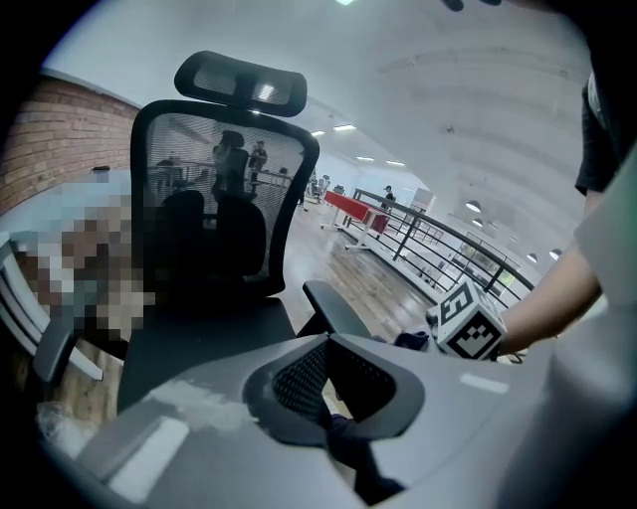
Where along the depth axis is the point at (395, 297), counting from the camera? Round it. Reply in plain English. From the lens, the point at (395, 297) is about 5 feet away.
How far away does the point at (332, 193) sit from the point where this was shot? Round it. Reply in plain English. The distance between the lens and the point at (332, 193) is 8 feet.
What's nearer the camera in this picture, the point at (250, 277) or the point at (351, 203)? Reply in plain English. Of the two, the point at (250, 277) and the point at (351, 203), the one nearest the camera is the point at (250, 277).
i need the depth for the point at (379, 242)
Round it. Reply in plain English. Along the camera's viewing axis, the point at (379, 242) is 8 feet out.
